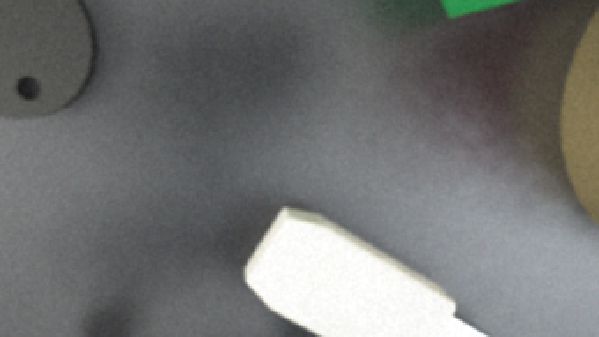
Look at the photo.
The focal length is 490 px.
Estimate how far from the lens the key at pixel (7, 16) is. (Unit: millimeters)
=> The distance between the lens and the key at pixel (7, 16) is 74 millimeters.
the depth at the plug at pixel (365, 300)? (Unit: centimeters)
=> The plug at pixel (365, 300) appears at a camera distance of 8.5 centimeters.
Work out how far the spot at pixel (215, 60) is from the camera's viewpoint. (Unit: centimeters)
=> Relative to the camera, the spot at pixel (215, 60) sits at a depth of 8.3 centimeters.
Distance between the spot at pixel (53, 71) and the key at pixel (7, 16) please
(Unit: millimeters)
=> The 3D distance between the spot at pixel (53, 71) and the key at pixel (7, 16) comes to 11 millimeters.
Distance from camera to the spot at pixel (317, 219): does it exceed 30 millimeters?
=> yes
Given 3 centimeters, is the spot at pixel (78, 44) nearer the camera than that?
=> no
